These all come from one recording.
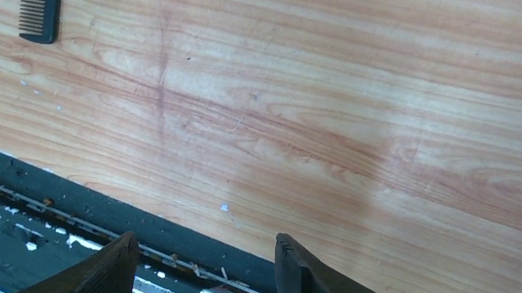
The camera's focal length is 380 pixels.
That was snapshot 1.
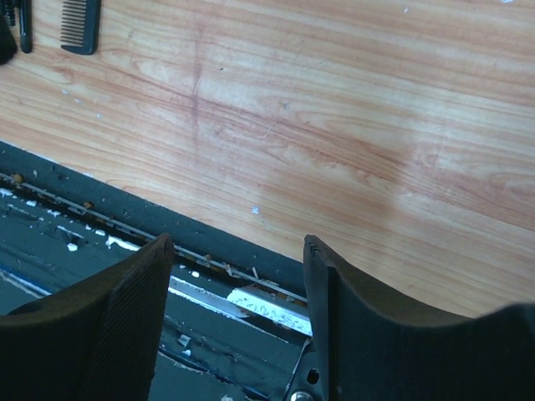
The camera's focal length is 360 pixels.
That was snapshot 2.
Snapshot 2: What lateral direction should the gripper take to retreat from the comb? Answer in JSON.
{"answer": "right"}

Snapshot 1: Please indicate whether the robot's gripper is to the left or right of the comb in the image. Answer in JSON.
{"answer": "right"}

